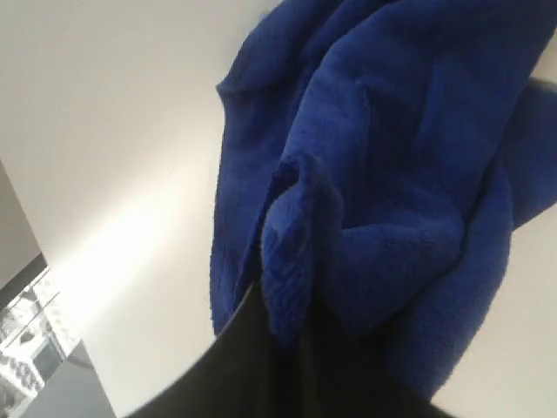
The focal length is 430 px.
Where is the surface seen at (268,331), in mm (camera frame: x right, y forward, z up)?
(-2, 86, -28)

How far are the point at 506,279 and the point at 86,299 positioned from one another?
19.25 inches

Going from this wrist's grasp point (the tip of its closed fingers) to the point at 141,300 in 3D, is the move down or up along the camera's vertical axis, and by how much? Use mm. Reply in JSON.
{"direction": "down", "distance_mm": 102}

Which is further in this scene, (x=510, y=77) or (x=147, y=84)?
(x=147, y=84)

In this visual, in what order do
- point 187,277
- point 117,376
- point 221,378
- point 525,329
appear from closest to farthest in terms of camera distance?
point 221,378
point 525,329
point 187,277
point 117,376

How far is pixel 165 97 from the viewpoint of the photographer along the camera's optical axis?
34.2cm

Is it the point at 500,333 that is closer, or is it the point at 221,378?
the point at 221,378

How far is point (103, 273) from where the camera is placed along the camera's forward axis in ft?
1.690

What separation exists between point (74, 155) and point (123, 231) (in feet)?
0.302

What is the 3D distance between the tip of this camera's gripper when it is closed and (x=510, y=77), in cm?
16.7

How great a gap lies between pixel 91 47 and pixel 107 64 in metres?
0.017

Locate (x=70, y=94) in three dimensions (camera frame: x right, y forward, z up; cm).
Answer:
(-17.9, 37.7, 8.3)

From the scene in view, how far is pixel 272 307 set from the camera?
94 mm

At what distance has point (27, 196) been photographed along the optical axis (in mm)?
486

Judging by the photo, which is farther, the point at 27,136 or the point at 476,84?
the point at 27,136

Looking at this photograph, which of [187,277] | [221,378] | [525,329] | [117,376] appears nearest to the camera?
[221,378]

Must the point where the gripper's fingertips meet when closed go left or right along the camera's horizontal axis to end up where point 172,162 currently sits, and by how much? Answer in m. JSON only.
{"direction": "left", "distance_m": 0.093}

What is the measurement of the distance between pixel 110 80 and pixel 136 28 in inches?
2.20

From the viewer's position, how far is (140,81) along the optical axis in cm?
34.2

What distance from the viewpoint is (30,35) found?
356mm

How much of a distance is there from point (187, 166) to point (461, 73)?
237 mm

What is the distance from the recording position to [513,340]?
13.79 inches

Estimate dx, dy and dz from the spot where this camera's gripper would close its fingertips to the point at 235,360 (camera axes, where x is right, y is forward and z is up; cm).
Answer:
(-0.9, -4.5, 0.2)

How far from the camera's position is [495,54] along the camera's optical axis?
209 millimetres

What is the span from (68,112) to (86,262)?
0.674 ft

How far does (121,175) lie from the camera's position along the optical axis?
411mm

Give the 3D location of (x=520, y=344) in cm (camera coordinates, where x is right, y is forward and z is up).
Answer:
(19.6, 34.9, -12.5)
